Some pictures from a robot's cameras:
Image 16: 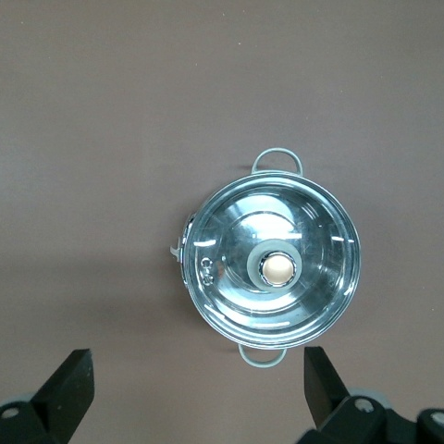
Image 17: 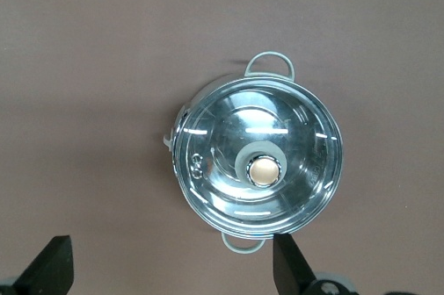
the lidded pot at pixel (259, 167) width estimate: 24 cm
